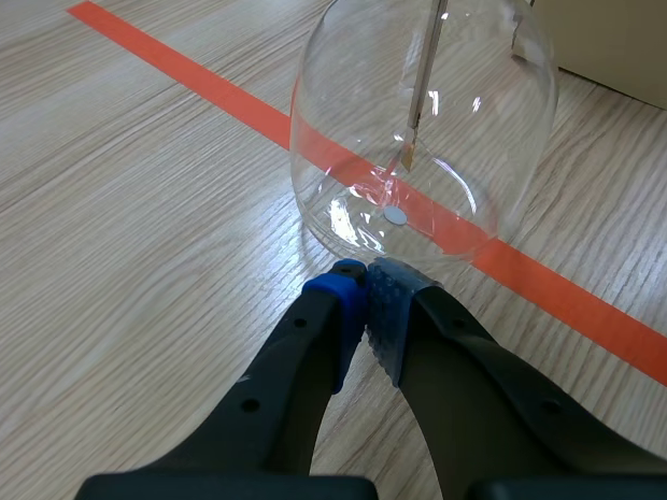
What's the camera's distance to pixel (x=69, y=431)?
a) 6.7 cm
b) 3.1 cm
c) 14.5 cm
d) 1.5 cm
c) 14.5 cm
what is distance of pixel (x=623, y=263) to the camera
a) 56.6 cm
b) 32.1 cm
c) 18.2 cm
c) 18.2 cm
Which one is deeper in the image, pixel (x=84, y=354) or pixel (x=218, y=32)?
a) pixel (x=218, y=32)
b) pixel (x=84, y=354)
a) pixel (x=218, y=32)
depth from camera for pixel (x=509, y=245)
a) 18.8 cm
b) 10.1 cm
a) 18.8 cm
